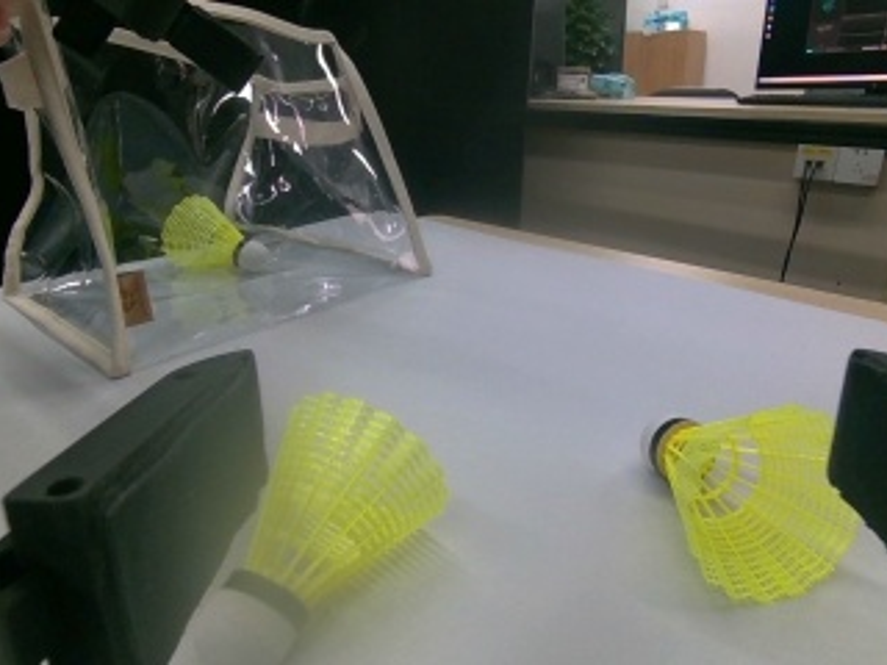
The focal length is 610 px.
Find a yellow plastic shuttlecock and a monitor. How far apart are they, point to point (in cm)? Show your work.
Yellow plastic shuttlecock: pixel (769, 519), depth ~ 21.4 cm
Monitor: pixel (882, 48), depth ~ 124.0 cm
Gap in the image plane ~ 96.6 cm
Depth gap = 124.0 - 21.4 = 102.6 cm
Distance = sqrt(gap in the image plane**2 + depth gap**2) = sqrt(96.6**2 + 102.6**2) = 140.9 cm
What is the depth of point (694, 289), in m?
0.47
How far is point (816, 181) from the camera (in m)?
1.16
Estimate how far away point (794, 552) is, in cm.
20.4
